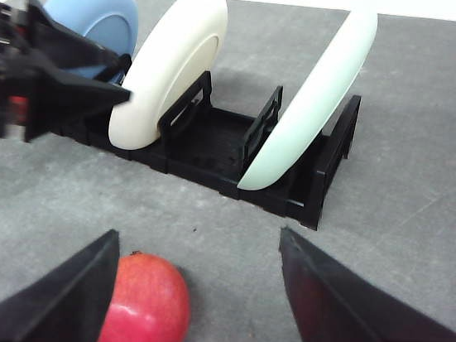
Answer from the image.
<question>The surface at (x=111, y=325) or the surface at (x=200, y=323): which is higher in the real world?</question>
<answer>the surface at (x=111, y=325)</answer>
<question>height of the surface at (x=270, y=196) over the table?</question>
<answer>21mm</answer>
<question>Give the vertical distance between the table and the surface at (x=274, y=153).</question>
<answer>116mm</answer>
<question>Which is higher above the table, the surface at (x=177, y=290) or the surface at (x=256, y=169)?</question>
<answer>the surface at (x=256, y=169)</answer>
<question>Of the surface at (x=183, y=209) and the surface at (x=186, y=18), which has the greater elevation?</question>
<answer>the surface at (x=186, y=18)</answer>
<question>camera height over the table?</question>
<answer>314mm</answer>
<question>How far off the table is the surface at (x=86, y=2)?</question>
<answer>172mm</answer>
